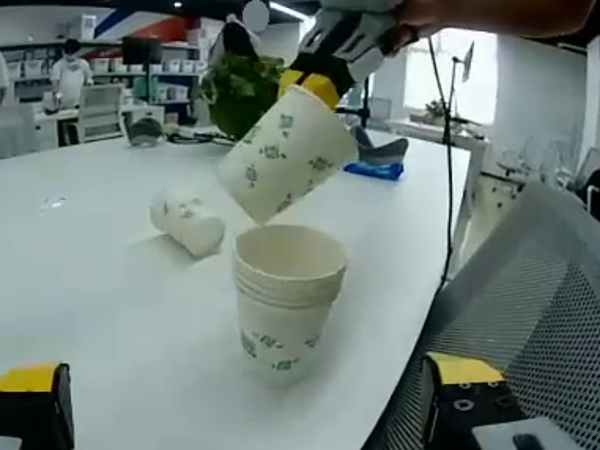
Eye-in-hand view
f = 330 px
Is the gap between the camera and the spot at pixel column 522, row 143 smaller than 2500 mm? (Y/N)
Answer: N
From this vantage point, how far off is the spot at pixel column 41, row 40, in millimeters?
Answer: 3313
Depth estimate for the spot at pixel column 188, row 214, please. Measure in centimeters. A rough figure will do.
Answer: 38
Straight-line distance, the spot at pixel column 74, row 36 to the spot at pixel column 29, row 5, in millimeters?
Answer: 1039
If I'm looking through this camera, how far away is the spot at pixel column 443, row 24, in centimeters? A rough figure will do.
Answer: 28
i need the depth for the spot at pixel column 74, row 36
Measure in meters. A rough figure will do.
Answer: 3.82
